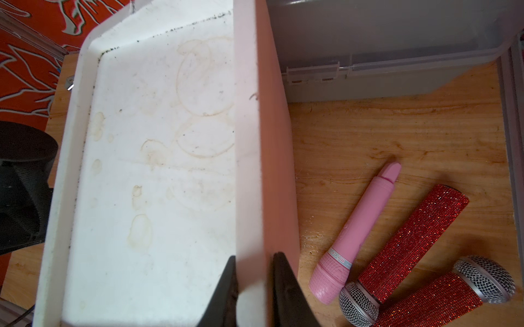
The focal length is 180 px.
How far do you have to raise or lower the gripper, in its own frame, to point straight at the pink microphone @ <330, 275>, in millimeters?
down by 183
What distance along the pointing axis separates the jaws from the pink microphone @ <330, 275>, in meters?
0.114
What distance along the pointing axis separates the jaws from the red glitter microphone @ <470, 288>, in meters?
0.082
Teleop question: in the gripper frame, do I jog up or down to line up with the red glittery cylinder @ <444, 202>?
down
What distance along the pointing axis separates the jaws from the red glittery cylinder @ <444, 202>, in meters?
0.146
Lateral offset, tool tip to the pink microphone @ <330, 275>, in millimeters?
right by 108
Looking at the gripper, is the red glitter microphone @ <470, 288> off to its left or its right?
right
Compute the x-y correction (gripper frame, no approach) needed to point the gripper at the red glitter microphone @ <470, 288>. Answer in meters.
right by 0.273 and down by 0.158
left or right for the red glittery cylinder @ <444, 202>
right
